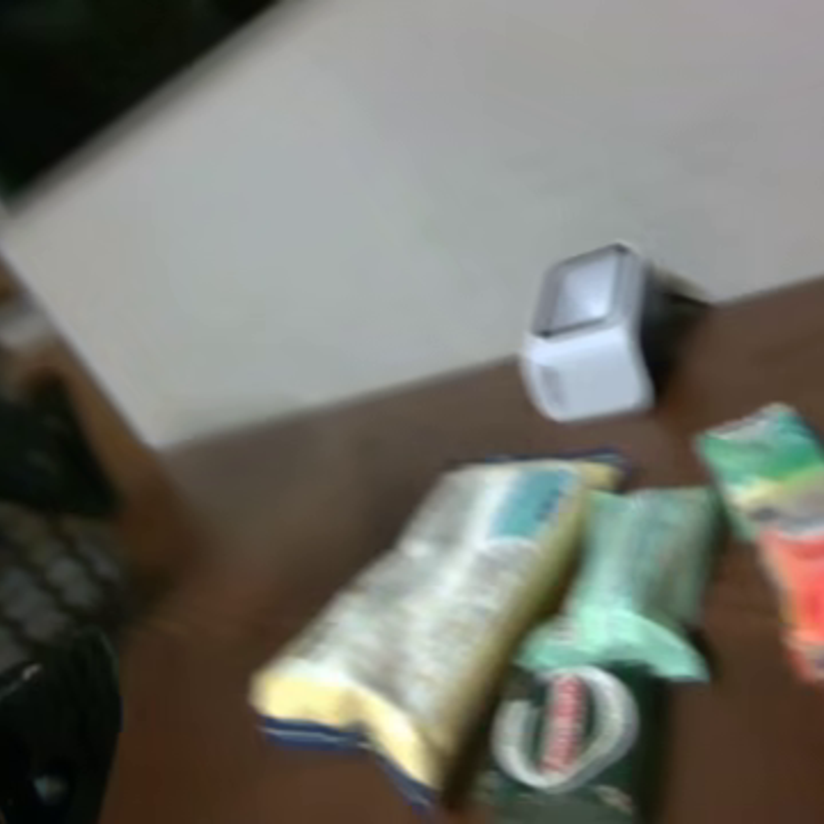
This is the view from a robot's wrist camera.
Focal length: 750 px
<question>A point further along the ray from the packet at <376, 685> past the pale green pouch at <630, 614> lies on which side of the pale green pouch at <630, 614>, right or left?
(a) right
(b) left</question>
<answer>(a) right</answer>
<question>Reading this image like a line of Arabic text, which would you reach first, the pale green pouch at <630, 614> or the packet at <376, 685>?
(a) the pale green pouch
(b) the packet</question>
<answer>(a) the pale green pouch</answer>
